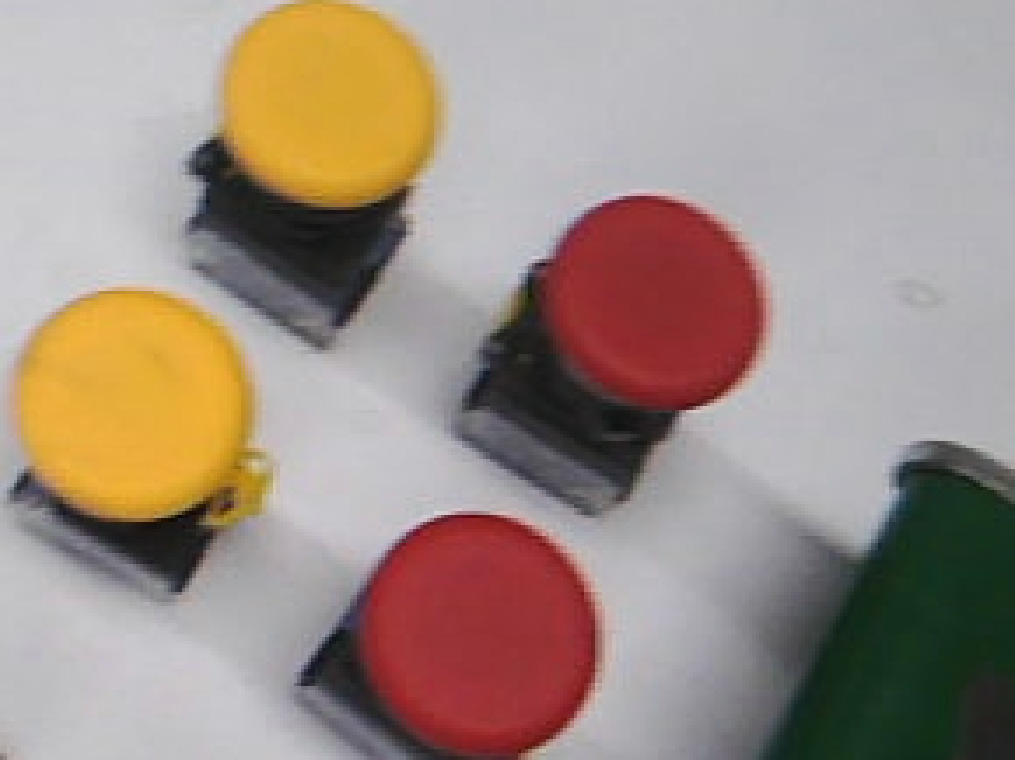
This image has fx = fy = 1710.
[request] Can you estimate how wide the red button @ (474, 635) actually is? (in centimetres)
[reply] ~3.7 centimetres
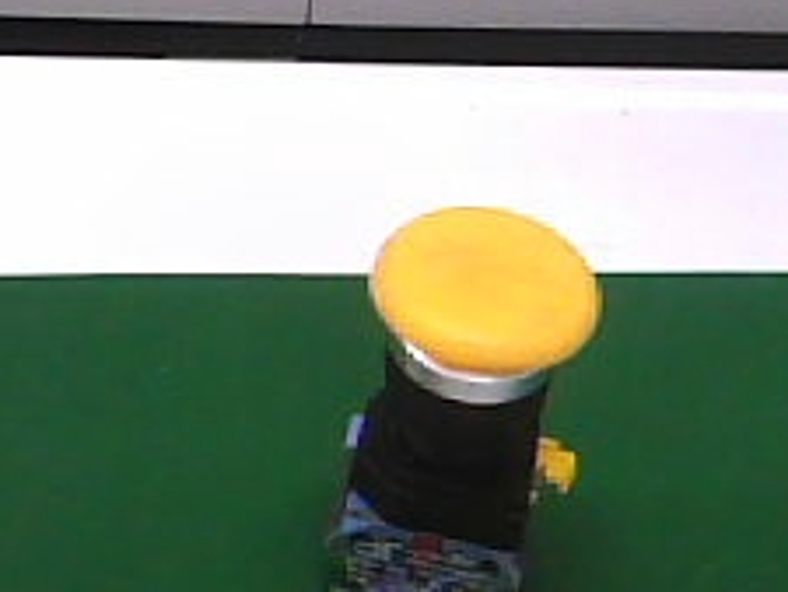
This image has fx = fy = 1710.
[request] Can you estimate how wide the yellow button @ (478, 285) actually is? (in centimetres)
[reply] ~3.7 centimetres
